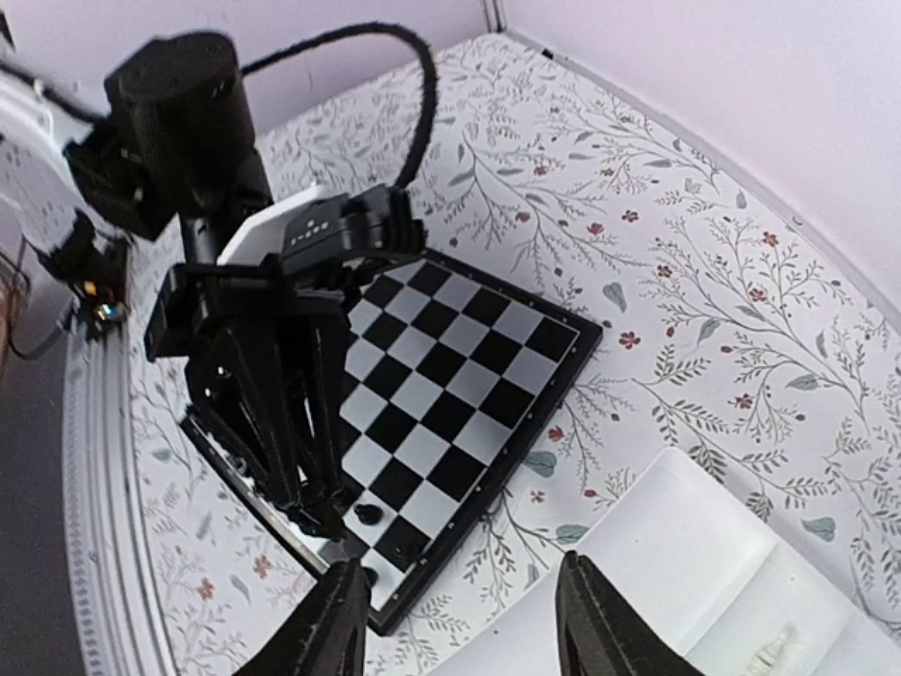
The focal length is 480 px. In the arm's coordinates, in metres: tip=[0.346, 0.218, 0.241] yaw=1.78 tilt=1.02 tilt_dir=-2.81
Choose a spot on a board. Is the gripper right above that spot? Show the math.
Board: at (451, 366)
Where the gripper would land: (528, 597)
Offset right in the image: about -0.048 m
Offset up in the image: about 0.176 m
Image right, in the arm's axes = (cos(yaw), sin(yaw)) = (cos(1.78), sin(1.78)) = (-0.208, 0.978)
Image up, in the arm's axes = (-sin(yaw), cos(yaw)) = (-0.978, -0.208)
Move = offset right * image right + offset up * image up = -0.048 * (-0.208, 0.978) + 0.176 * (-0.978, -0.208) = (-0.162, -0.084) m
New position = tip + move = (0.346, 0.218) + (-0.162, -0.084) = (0.184, 0.134) m
Length of the move = sqrt((-0.162)^2 + (-0.084)^2) = 0.182 m
Lined up (within 0.02 m)? 0.182 >= 0.02, so no
